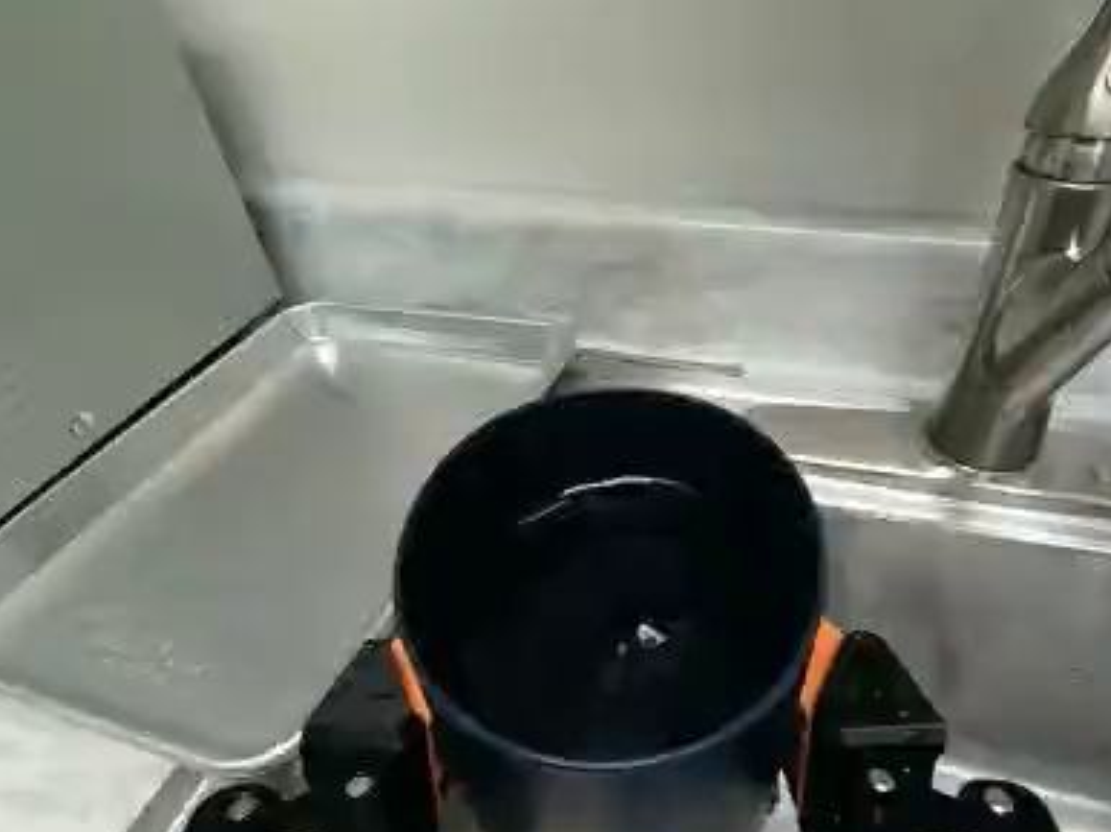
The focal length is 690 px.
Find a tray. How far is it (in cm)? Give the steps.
Location: (188, 585)
Edge pixels: (60, 709), (540, 323)
Span in pixels = √((540 - 60)² + (709 - 323)²) = 616 px
Real span ≈ 32.8 cm
Depth = focal length × real span / span in pixels = 690 × 32.8 / 616 = 36.7 cm
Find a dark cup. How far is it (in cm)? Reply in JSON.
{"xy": [608, 562], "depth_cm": 16.2}
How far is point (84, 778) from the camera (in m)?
0.274
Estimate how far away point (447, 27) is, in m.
0.414
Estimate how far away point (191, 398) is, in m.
0.433
